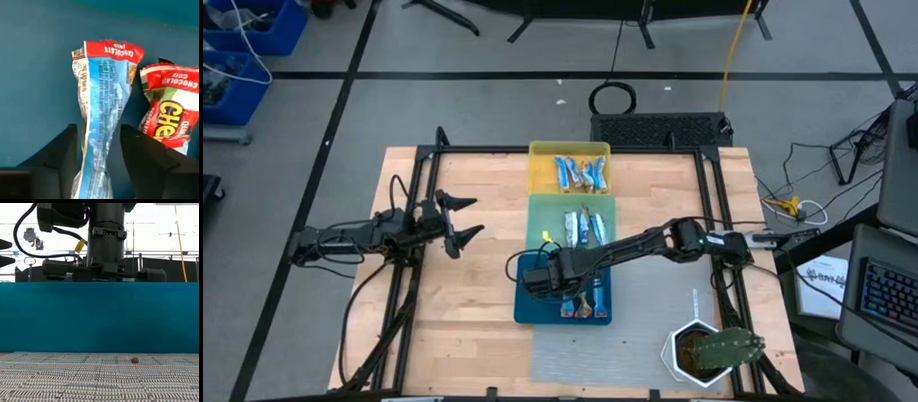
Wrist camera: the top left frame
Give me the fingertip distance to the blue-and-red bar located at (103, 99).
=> 2.8 centimeters
